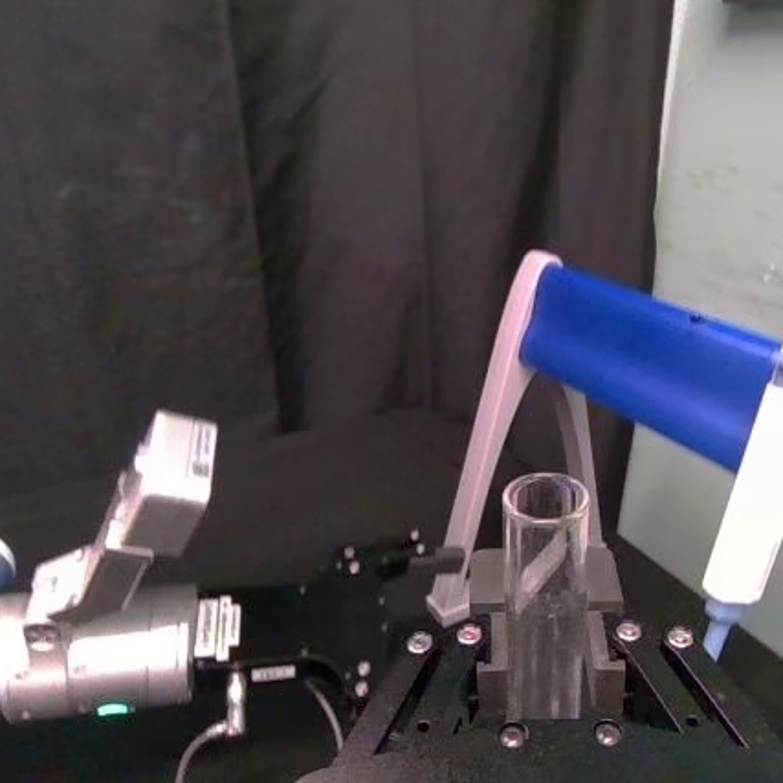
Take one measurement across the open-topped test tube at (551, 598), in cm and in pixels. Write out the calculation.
True size ≈ 1.5 cm
Opposite edges: (505, 598), (586, 598)
Size in the image = 586 - 505 = 81 px
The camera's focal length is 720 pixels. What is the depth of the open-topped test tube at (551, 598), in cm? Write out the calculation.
Distance from the camera = focal length × true size / size in the image = 720 × 1.5 / 81 = 13.3 cm
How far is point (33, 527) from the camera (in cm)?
66.6
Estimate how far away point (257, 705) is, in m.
0.473
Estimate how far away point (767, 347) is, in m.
0.360
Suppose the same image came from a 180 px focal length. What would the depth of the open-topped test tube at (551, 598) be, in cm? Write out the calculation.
Distance from the camera = focal length × true size / size in the image = 180 × 1.5 / 81 = 3.3 cm
